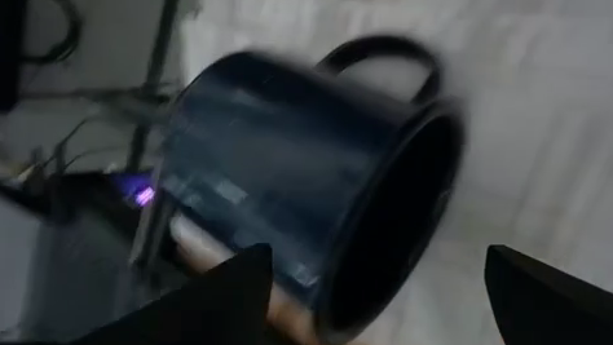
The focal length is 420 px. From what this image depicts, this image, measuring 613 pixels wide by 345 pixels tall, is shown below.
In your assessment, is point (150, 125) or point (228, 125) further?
point (150, 125)

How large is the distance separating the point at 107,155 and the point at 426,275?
1.713m

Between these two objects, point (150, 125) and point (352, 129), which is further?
point (150, 125)

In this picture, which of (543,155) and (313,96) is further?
(543,155)

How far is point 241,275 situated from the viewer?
8.5cm

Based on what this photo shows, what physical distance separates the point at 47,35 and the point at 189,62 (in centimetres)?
187.0

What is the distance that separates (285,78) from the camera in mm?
159

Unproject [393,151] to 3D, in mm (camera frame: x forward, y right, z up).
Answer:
(129, 27, 6)

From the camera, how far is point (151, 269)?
311 millimetres

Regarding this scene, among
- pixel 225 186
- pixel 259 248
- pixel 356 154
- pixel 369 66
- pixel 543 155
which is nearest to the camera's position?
pixel 259 248

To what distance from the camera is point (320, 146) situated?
0.456 feet

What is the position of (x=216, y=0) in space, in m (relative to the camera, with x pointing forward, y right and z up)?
(0.256, -0.052, 0.100)

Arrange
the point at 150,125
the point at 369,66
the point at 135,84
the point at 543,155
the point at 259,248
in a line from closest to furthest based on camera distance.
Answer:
the point at 259,248 → the point at 543,155 → the point at 369,66 → the point at 150,125 → the point at 135,84

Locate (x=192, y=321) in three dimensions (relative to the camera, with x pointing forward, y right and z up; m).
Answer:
(0.066, -0.018, -0.023)

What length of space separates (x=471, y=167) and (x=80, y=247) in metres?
0.657

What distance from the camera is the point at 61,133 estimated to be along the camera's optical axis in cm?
184.6

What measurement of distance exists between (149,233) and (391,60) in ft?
0.663

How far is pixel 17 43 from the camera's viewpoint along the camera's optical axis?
191.7 centimetres

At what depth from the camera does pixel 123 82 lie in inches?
63.93

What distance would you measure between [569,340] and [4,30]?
228.2 cm

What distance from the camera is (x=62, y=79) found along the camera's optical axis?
180.3cm

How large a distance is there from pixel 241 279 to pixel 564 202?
157 millimetres

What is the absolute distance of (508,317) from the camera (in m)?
0.088
